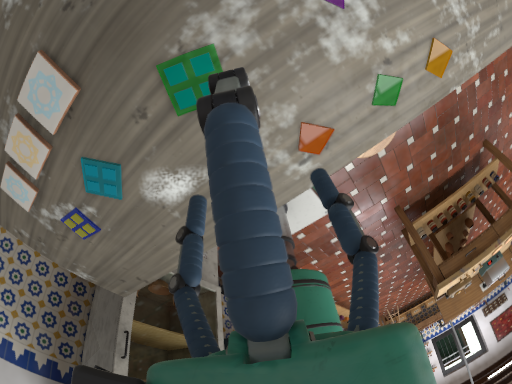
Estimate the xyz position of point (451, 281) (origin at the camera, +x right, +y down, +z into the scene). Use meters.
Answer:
(1.397, 0.639, 1.146)

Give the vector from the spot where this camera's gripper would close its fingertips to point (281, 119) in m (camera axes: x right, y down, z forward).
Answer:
(0.037, -0.071, 0.114)

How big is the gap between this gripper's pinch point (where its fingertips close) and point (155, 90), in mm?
167

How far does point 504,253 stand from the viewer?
119.5 cm

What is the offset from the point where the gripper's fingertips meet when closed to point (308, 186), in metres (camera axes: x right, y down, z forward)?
(0.090, 0.014, 0.197)

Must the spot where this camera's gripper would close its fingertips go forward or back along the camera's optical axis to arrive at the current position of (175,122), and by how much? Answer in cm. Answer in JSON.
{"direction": "forward", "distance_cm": 9.9}

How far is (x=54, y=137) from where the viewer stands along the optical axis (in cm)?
24.8

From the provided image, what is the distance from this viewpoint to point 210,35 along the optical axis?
20.9 centimetres

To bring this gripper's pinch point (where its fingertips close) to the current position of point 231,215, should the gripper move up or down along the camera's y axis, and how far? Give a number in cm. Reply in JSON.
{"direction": "down", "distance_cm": 2.8}

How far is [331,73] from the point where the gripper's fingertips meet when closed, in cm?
17.5

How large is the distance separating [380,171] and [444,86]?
140.1 centimetres

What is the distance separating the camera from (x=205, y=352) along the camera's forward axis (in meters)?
0.091

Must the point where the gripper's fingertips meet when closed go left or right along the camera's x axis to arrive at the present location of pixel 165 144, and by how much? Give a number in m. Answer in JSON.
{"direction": "left", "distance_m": 0.118}

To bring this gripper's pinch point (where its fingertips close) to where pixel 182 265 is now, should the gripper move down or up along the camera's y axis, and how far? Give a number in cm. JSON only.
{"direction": "down", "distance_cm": 7.2}

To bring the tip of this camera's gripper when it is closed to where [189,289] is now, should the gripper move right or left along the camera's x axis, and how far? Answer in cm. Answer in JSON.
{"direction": "left", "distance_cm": 3.9}

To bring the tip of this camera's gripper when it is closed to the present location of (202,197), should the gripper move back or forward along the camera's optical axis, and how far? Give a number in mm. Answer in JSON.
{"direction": "forward", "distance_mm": 20}

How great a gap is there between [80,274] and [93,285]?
35.50 inches

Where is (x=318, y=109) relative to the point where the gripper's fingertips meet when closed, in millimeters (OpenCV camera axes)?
(86, -85, 109)

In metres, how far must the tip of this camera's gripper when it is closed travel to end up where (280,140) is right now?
0.148

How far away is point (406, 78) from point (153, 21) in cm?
33.6
